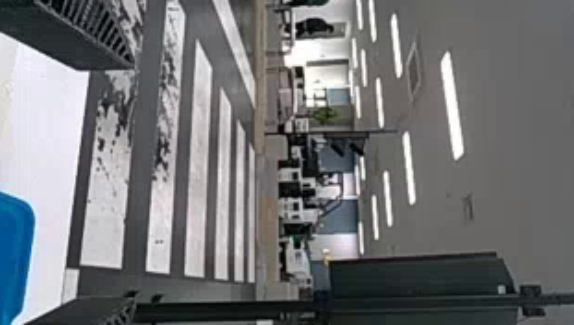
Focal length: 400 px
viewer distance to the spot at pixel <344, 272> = 1.65 m
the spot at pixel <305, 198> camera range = 10.56 m
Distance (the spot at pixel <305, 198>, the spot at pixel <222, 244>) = 6.15 m
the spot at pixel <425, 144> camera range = 6.07 m
